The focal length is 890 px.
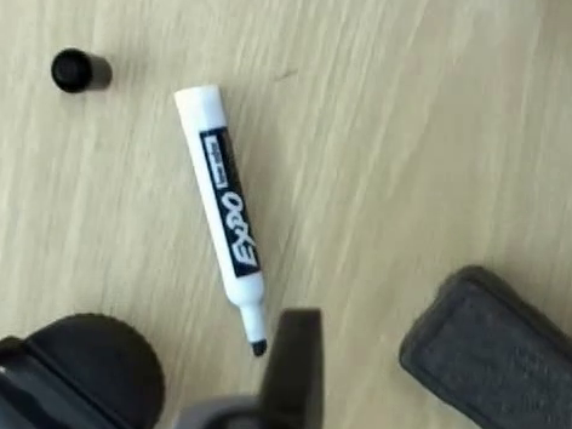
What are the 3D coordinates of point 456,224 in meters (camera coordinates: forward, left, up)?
(0.383, -0.075, -0.004)

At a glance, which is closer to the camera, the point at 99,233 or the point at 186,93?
the point at 186,93

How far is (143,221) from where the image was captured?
411 mm

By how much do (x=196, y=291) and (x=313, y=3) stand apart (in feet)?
0.453

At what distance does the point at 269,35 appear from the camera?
1.282 ft

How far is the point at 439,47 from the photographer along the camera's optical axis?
1.234ft

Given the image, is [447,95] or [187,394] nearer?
[447,95]

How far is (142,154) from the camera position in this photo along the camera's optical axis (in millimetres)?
408

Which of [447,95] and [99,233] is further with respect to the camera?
[99,233]

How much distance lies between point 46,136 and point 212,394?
0.454ft

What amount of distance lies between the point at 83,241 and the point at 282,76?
4.68 inches

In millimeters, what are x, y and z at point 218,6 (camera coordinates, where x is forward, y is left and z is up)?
(394, 28, 90)

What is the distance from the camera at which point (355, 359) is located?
399 millimetres

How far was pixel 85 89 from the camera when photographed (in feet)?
1.281

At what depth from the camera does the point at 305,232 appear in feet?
1.302

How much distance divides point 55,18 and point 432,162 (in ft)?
0.582

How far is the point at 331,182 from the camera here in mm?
392

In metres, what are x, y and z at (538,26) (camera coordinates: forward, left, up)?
(0.366, -0.106, 0.079)

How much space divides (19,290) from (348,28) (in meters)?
0.193

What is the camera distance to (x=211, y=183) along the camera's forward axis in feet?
1.263

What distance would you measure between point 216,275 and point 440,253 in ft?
0.333
